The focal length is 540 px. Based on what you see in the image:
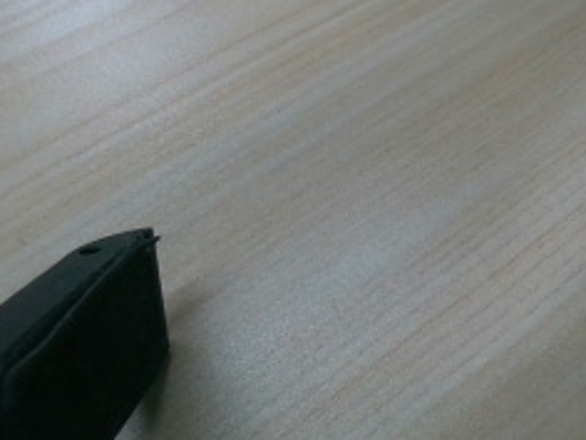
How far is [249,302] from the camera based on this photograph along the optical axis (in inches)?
4.28

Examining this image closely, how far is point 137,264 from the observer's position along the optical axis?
81 millimetres

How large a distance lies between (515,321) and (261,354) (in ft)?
0.161

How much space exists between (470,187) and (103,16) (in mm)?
103

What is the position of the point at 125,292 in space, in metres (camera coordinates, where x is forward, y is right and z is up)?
(0.078, -0.022, -0.010)

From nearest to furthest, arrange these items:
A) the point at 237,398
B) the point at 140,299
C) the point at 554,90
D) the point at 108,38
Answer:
the point at 140,299
the point at 237,398
the point at 554,90
the point at 108,38

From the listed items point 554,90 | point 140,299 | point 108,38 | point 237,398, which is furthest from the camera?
point 108,38

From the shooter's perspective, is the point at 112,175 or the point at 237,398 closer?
the point at 237,398

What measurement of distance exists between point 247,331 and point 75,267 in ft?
0.129

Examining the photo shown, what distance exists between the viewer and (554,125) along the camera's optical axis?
0.118 meters

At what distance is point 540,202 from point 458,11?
57mm

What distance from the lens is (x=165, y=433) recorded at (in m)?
0.100

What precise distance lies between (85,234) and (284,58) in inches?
2.39

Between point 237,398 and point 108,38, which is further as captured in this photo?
point 108,38

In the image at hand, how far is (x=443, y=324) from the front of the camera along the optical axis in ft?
0.335

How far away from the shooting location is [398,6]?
0.137 meters

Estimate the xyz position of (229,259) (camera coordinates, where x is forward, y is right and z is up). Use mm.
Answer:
(113, -12, -8)

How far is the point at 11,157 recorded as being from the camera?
12.9 cm

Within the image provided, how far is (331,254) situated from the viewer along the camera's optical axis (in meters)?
0.111

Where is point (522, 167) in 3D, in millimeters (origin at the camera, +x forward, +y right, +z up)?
(114, 51, 12)

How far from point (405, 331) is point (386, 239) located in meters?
0.019

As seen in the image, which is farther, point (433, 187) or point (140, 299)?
point (433, 187)

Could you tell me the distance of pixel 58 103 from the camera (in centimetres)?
13.5
